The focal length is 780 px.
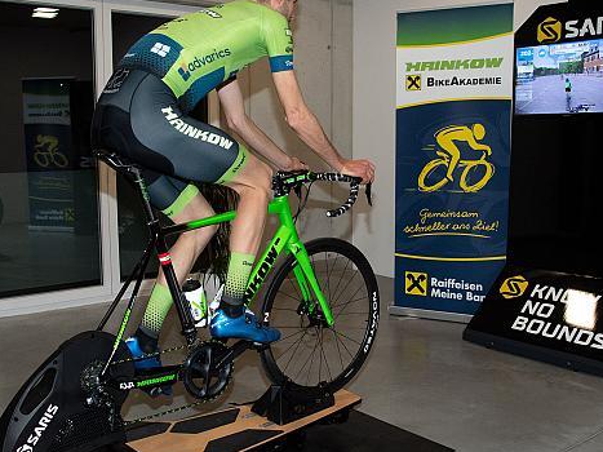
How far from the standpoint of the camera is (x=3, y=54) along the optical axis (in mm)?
5656

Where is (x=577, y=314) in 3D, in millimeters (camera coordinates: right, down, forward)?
(1594, 510, 4461)

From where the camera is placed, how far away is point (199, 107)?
6.53m

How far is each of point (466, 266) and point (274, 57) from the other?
2.77 meters

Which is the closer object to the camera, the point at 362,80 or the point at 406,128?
the point at 406,128

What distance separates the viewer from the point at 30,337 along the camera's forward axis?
5.10 metres

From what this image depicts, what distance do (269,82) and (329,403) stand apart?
406 centimetres

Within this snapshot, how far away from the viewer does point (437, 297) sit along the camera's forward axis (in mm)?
5372

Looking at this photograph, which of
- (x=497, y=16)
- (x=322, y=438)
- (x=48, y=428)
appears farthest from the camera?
(x=497, y=16)

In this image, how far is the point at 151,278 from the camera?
6515 mm

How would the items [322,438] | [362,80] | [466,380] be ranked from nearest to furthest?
[322,438] → [466,380] → [362,80]

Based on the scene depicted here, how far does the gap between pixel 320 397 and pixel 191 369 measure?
691mm

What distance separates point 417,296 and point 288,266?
2389 mm

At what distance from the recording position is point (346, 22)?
7341 millimetres

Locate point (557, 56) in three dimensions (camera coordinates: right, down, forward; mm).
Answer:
(1541, -1023, 4713)

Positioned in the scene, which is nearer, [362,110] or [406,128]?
[406,128]

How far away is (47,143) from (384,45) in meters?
3.05

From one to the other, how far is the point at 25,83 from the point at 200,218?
131 inches

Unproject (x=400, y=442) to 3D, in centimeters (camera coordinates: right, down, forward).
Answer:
(43, 93, 334)

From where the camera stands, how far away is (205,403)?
12.4 ft

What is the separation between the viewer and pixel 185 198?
3046mm

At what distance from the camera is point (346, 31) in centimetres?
735

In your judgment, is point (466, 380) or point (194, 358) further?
point (466, 380)
